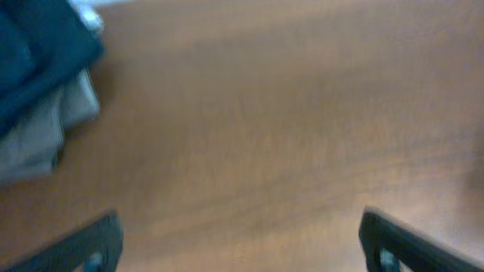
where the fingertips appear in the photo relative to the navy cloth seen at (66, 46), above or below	below
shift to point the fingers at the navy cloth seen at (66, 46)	left by 20.9 cm / up by 4.2 cm
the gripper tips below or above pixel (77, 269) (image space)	above
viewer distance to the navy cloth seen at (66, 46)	28.8 cm
